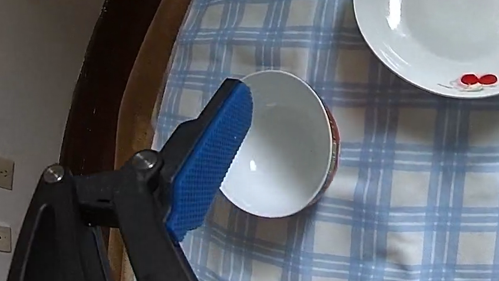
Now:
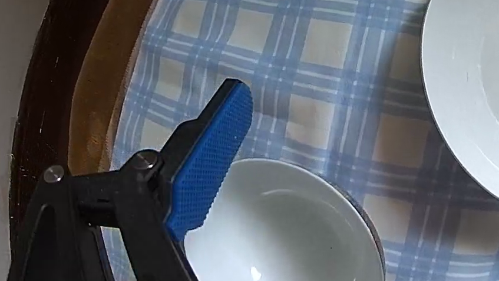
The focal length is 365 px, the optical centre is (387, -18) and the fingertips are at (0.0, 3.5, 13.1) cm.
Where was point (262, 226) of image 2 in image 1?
[263, 135]
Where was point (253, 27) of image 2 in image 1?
[255, 13]
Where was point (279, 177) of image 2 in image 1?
[276, 92]
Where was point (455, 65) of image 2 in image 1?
[384, 13]
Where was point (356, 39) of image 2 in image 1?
[320, 7]
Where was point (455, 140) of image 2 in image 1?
[388, 59]
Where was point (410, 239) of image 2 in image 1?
[366, 137]
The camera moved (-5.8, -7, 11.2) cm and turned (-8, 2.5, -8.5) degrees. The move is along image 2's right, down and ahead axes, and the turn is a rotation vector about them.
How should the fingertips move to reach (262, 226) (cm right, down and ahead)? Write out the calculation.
Match in image 1: (263, 135)
Lens distortion: too large to triangulate
Estimated depth ~ 16.6 cm
Right of the camera ~ -7.2 cm
Down from the camera ~ 14.0 cm
Offset = (right, down, depth) - fingertips = (-7.2, 14.0, 16.6) - (0.0, 3.5, 13.1) = (-7.2, 10.5, 3.5) cm
Would the fingertips close on that exact spot? no
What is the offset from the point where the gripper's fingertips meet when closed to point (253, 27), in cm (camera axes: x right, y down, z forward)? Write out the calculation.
Match in image 1: (255, 13)
Lens distortion: small
Corrected for the turn = (255, 13) rotated by (8, -2.5, 8.5) degrees = (237, -59)
Parallax in y = -59 - 27 = -86 px
Pixels from centre = -59 - (-18) = -41 px
Depth = (focal length * move down - pixels from centre * move ahead) / parallax = (365 * (-7) - (-41) * 11.2) / (-86) = (-2555 - (-459.2)) / (-86) = -2095.8 / (-86) = 24.4 cm
Right of the camera ~ -9.5 cm
Down from the camera ~ 3.1 cm
Offset = (right, down, depth) - fingertips = (-9.5, 3.1, 24.4) - (0.0, 3.5, 13.1) = (-9.5, -0.4, 11.3) cm
Would the fingertips close on that exact spot? no
